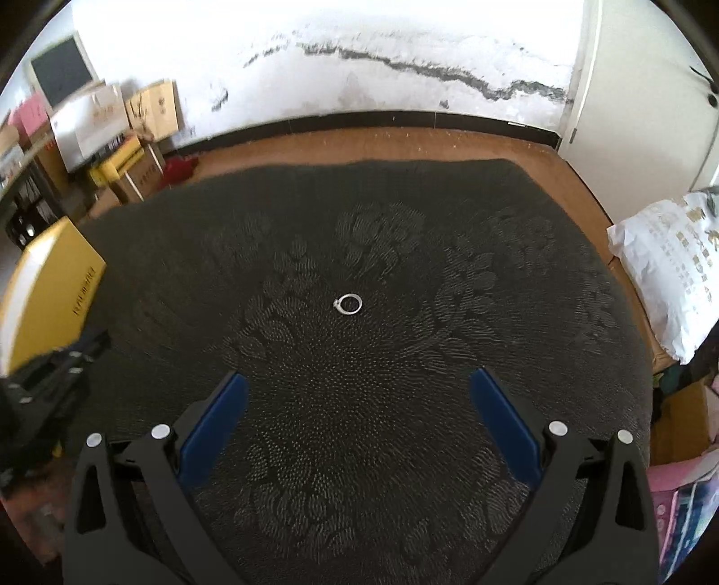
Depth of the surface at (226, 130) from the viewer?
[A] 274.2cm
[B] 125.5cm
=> B
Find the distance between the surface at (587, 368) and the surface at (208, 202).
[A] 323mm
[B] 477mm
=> B
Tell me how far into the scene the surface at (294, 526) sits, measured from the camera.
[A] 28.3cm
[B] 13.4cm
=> B
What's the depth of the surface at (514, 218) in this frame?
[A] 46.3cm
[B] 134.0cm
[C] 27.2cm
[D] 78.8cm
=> C
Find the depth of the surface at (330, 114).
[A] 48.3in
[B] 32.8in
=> A
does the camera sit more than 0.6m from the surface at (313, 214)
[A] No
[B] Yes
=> A
